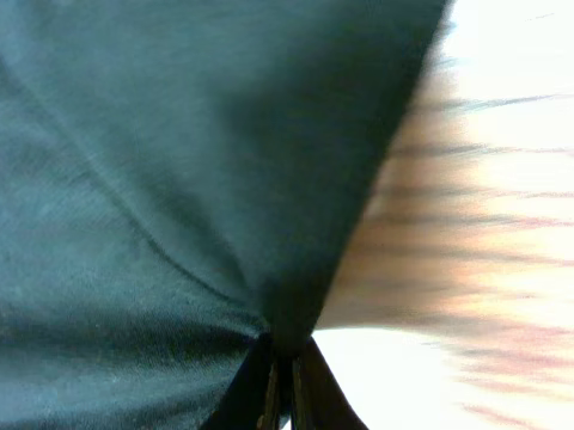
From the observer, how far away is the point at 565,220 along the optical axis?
3.41 inches

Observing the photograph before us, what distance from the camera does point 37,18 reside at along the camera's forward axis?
0.327 feet

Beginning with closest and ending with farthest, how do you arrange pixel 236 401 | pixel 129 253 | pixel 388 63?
pixel 236 401 < pixel 388 63 < pixel 129 253

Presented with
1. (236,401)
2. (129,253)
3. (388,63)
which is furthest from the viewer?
(129,253)

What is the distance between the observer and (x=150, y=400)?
0.122 meters

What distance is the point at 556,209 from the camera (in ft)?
0.284

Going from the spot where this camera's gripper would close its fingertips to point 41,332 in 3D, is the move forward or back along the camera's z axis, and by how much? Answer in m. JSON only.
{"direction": "forward", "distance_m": 0.028}

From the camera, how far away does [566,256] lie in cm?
8.9

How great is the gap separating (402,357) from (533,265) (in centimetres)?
4.0

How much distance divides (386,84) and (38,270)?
0.113 meters

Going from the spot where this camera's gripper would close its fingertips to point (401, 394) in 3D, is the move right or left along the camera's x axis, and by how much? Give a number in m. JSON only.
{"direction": "right", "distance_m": 0.032}

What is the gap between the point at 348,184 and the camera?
9.5 centimetres

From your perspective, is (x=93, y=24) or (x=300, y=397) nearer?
(x=300, y=397)

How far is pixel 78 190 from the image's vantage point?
11.0cm

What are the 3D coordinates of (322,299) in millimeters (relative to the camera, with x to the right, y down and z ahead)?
(9, 22, 103)

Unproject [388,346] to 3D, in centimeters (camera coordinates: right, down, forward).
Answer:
(2.7, 3.5, 10.3)

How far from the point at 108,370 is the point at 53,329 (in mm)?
22

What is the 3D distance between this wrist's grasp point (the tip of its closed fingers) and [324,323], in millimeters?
16

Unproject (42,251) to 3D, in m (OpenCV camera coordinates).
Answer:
(-0.074, 0.011, 0.116)

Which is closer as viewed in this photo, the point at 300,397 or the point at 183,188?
the point at 300,397

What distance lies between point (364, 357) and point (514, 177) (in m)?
0.059

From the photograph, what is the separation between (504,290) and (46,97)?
13.0cm

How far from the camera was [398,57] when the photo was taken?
0.280 ft

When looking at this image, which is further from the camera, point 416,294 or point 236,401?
point 416,294

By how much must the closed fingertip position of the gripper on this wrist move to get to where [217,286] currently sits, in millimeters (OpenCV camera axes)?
(-18, -15, 11)

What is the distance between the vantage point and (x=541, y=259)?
3.54 inches

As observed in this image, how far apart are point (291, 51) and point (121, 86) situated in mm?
46
